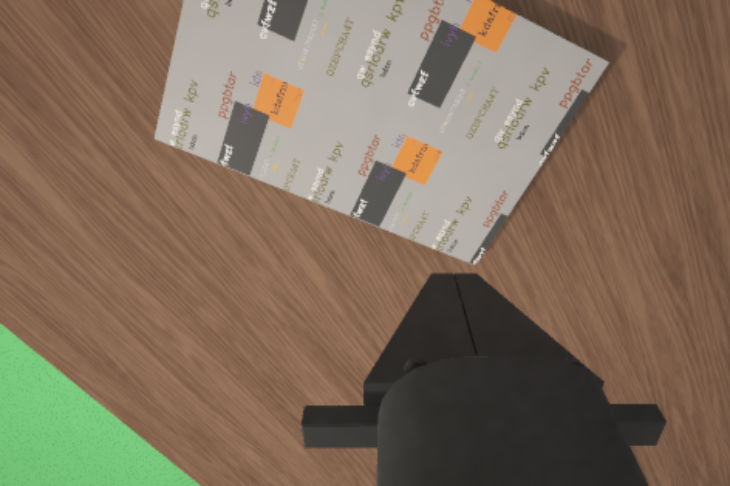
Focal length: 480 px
How far does the TCP still need to travel forward to reach the level of the book near <365, 81>, in cm? Reply in plain English.
=> About 13.8 cm along the axis.
How far should the end effector advance along its axis to be level with point <73, 130>, in cm? Reply in plain English.
=> 15.6 cm forward.
Sideways move to line up with the book near <365, 81>, please. (Unit: cm) Reply in plain English.
=> 3.5 cm to the left.
Is point <344, 232> or point <693, 319> nearer my end effector? Reply in plain English.
=> Go with point <344, 232>.
Vertically, in the tool's frame, how far is it from the tool tip's line to the book near <365, 81>, in cm? Reply in plain English.
=> You need 3.5 cm up.
Lateral offset, tool tip to point <73, 130>, in cm? Reply in plain English.
=> That's 22.0 cm to the left.
